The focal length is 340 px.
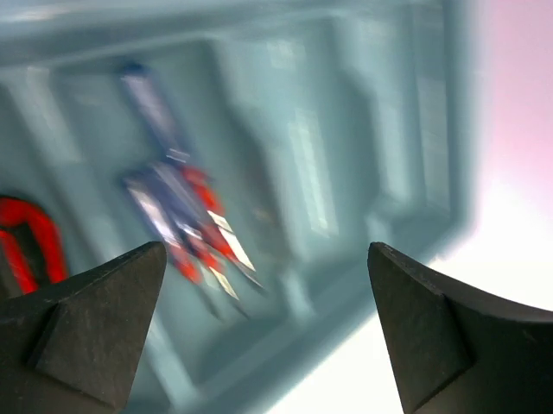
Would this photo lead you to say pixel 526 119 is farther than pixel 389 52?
Yes

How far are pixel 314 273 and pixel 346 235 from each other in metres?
0.055

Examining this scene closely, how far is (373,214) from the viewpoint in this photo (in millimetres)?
362

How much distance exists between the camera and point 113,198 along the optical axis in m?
0.241

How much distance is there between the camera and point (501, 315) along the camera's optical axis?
0.067 m

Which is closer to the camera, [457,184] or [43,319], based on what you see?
[43,319]

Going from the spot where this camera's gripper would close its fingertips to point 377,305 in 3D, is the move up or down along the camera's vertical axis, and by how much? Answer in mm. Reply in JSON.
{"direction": "down", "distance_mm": 22}

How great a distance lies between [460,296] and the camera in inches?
3.29

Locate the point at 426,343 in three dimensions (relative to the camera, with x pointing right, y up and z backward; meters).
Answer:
(0.040, -0.036, -0.092)

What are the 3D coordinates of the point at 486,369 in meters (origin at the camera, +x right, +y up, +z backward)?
(0.040, -0.031, -0.065)

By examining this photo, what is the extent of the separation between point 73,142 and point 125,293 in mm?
118

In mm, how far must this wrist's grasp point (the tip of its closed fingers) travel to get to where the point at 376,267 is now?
48

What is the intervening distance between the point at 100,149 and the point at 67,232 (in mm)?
60

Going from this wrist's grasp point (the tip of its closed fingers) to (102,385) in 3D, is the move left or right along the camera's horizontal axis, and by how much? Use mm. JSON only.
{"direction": "left", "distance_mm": 46}

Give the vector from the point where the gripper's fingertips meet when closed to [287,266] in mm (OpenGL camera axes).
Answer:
(14, -34, -163)

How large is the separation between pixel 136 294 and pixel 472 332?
0.105 metres

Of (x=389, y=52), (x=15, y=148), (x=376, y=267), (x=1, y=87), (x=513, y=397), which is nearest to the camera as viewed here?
(x=513, y=397)

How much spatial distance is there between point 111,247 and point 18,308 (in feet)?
0.433

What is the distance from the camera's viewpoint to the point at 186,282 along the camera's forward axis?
11.37 inches

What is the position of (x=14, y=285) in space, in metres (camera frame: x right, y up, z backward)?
(-0.145, -0.041, -0.183)

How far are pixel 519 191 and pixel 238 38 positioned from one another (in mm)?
419

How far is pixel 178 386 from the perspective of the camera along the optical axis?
0.840 feet

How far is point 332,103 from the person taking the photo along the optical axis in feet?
1.061

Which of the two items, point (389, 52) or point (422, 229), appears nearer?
point (389, 52)

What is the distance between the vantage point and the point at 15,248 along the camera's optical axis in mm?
185

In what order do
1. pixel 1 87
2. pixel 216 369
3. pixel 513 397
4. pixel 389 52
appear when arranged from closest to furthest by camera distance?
pixel 513 397
pixel 1 87
pixel 216 369
pixel 389 52

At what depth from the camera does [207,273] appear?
0.969ft
